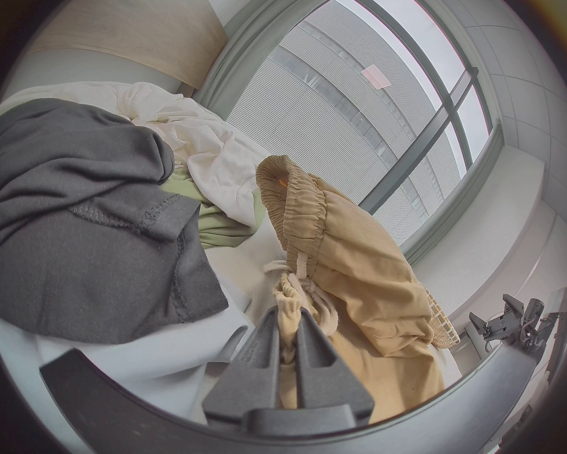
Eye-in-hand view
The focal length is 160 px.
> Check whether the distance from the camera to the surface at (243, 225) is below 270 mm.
Yes.
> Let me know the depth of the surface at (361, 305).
111 mm.
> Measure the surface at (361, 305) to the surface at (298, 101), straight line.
1206 mm.
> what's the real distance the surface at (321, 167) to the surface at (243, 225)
1034 mm.
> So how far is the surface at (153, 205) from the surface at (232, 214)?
86 mm.
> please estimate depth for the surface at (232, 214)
152 mm.
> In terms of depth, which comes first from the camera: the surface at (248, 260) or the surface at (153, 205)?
The surface at (153, 205).
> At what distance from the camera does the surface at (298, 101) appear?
880 mm.
